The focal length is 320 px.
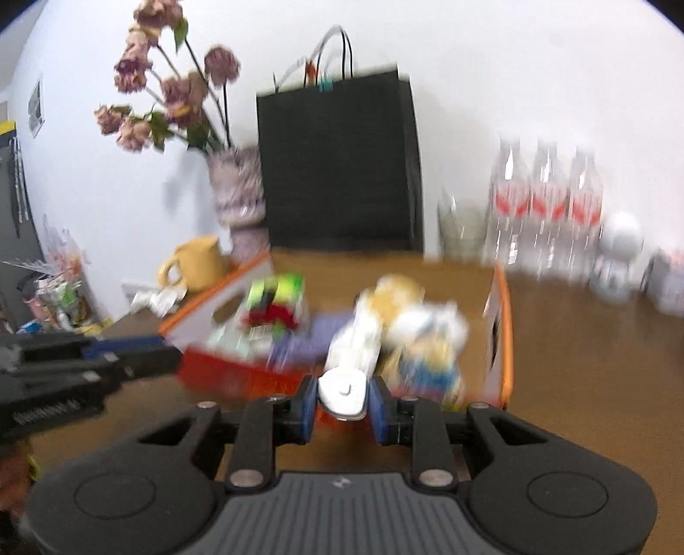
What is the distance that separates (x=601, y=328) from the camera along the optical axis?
0.330m

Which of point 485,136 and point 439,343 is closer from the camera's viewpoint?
point 439,343

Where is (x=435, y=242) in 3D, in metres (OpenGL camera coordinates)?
(0.170, 0.066, -0.570)

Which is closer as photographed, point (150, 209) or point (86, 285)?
point (150, 209)

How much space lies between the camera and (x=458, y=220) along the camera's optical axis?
522mm

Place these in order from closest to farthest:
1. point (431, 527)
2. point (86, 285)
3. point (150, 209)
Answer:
point (431, 527) → point (150, 209) → point (86, 285)

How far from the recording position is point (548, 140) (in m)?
0.413

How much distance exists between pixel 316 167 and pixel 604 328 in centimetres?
48.9

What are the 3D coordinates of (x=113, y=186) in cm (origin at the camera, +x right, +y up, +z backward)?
(-84.0, 35.8, -94.2)

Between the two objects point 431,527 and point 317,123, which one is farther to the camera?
point 317,123

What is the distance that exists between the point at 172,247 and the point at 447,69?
0.882m

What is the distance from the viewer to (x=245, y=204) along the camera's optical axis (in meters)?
0.577

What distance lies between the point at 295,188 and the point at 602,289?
54.1 centimetres

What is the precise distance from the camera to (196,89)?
1.398 feet

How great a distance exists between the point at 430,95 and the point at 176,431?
1.847 ft

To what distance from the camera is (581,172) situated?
38.0cm

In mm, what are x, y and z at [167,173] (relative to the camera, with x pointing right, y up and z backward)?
(-496, 309, -796)

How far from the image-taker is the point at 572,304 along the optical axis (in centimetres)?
39.0

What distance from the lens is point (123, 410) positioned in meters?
0.292

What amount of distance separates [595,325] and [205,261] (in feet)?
2.136

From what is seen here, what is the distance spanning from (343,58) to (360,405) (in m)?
0.574

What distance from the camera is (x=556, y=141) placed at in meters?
0.406

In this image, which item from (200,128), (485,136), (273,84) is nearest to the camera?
(485,136)
